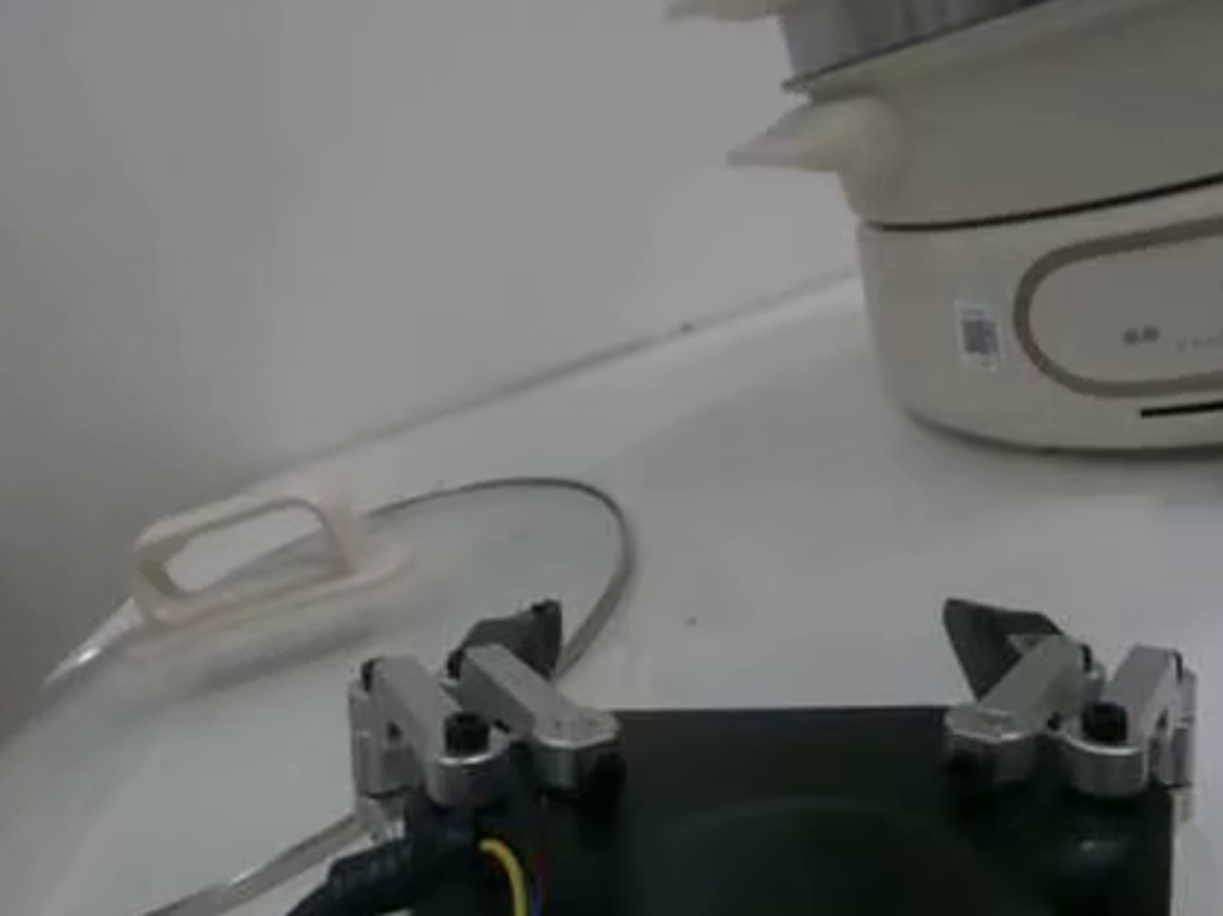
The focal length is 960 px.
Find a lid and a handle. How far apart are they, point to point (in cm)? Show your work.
Lid: at (174, 774), depth ≈ 33.1 cm
Handle: at (361, 560), depth ≈ 37.6 cm
Offset across the image ≈ 8.3 cm
Depth offset = 37.6 − 33.1 = 4.5 cm
Total distance = √(offset across the image² + depth offset²) = √(8.3² + 4.5²) = 9.4 cm
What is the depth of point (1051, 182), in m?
0.28
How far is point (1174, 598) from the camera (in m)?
0.25
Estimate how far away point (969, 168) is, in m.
0.30
